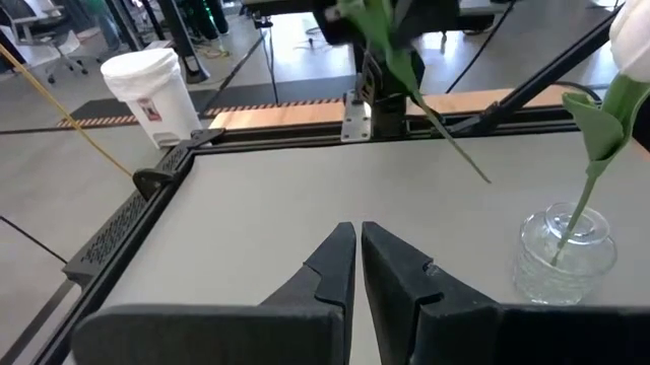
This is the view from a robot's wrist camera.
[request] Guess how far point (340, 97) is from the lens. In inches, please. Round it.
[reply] Somewhere near 96 inches.
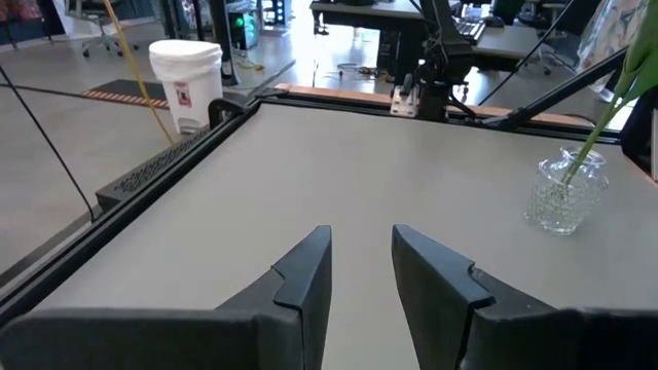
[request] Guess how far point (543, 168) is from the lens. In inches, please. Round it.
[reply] Somewhere near 16 inches.
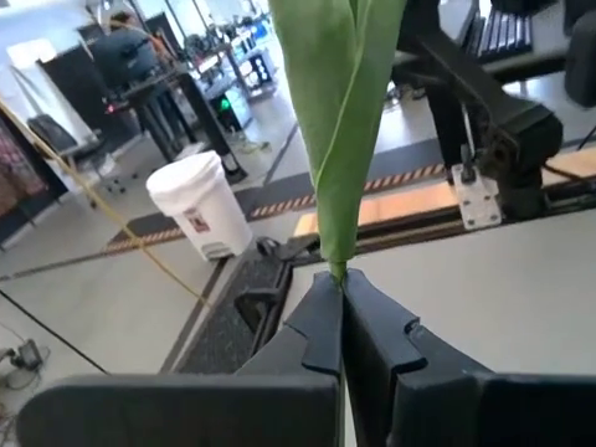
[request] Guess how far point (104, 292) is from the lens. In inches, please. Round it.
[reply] Somewhere near 109 inches.
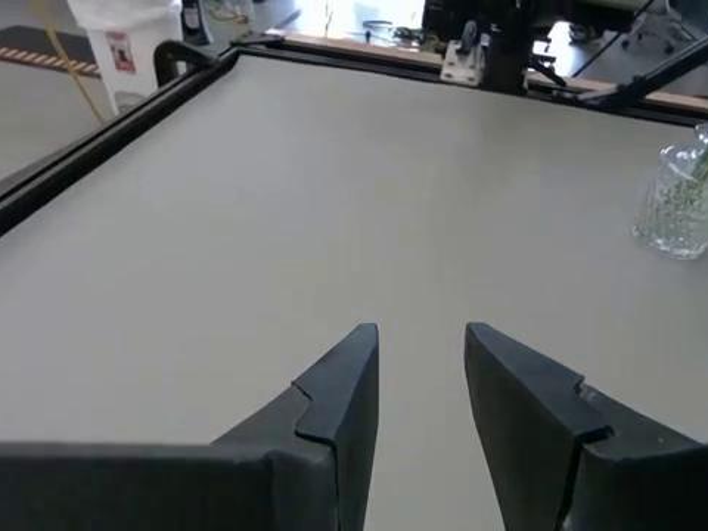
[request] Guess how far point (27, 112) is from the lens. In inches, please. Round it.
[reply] Somewhere near 90 inches.
